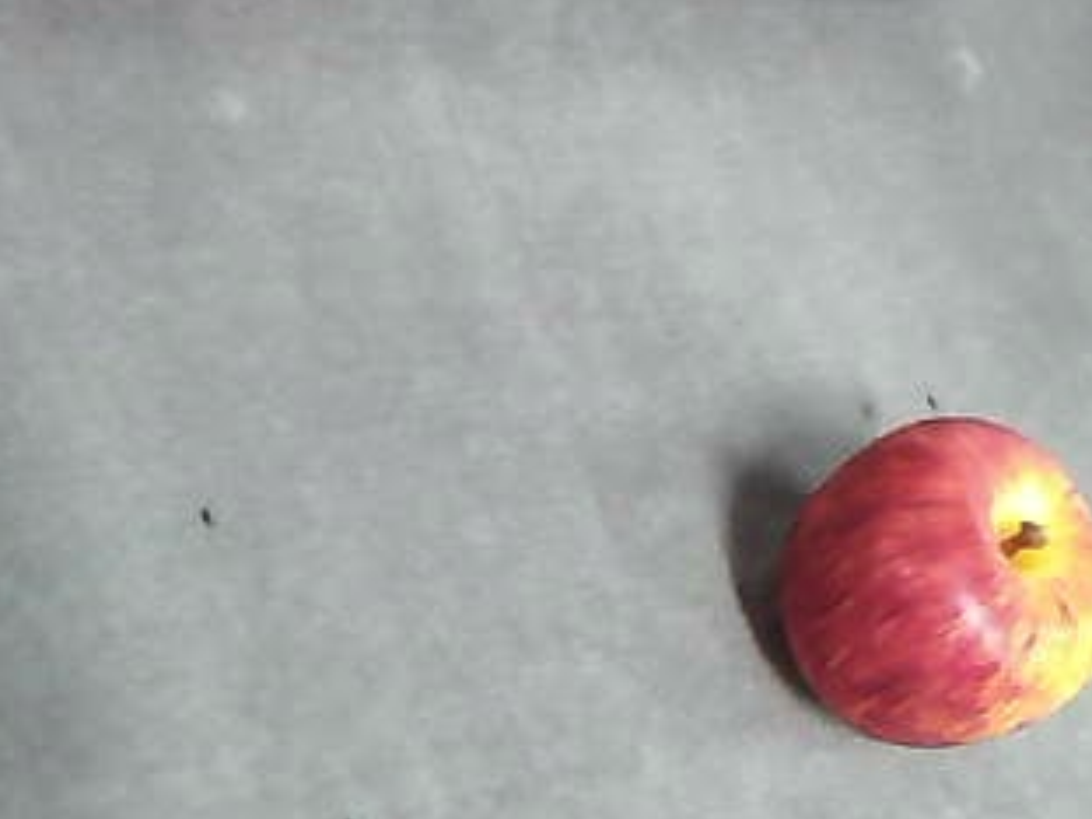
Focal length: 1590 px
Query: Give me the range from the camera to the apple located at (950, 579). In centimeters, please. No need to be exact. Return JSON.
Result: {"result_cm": 35}
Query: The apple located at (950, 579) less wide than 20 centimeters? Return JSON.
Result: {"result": true}
